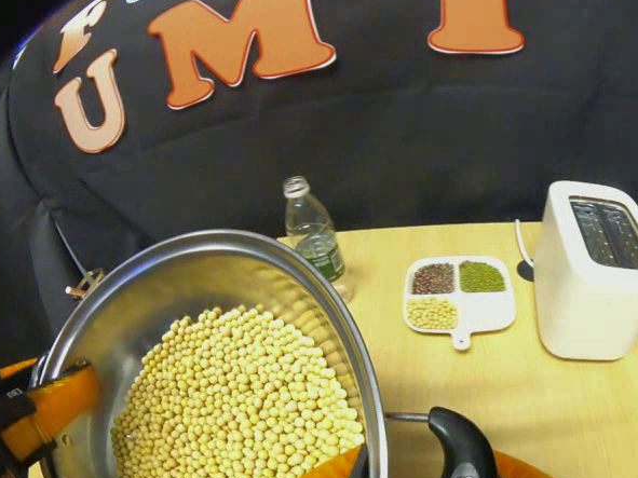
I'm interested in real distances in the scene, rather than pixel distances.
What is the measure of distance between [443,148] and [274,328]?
41.6cm

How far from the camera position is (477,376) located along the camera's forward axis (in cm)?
25.5

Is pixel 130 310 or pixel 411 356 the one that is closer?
pixel 130 310

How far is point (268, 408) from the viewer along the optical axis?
6.87 inches

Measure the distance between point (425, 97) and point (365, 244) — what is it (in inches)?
9.93

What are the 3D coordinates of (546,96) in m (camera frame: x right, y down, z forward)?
(0.291, -0.250, 0.372)

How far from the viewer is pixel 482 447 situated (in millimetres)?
88

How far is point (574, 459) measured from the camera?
6.11 inches

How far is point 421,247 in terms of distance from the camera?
43.3 cm

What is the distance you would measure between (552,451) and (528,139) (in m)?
0.471

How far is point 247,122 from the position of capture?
0.516 m

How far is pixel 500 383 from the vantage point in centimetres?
24.0

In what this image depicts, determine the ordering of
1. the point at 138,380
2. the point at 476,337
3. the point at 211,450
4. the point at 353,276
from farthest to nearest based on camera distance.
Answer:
the point at 353,276
the point at 476,337
the point at 138,380
the point at 211,450

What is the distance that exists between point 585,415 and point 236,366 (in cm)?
27.8

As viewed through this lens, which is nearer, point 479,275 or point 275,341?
point 275,341

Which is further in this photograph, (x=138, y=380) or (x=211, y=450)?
(x=138, y=380)

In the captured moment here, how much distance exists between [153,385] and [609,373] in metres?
0.386

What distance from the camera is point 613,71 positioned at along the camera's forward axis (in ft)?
0.960

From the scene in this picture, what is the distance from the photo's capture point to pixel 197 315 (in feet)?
0.781

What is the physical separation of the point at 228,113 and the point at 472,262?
43.7 cm

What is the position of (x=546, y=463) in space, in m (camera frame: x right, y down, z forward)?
(0.162, 0.190, 0.163)

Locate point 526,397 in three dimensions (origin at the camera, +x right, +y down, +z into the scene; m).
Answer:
(0.168, 0.148, 0.219)

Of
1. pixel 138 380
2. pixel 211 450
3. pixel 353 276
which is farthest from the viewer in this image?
pixel 353 276
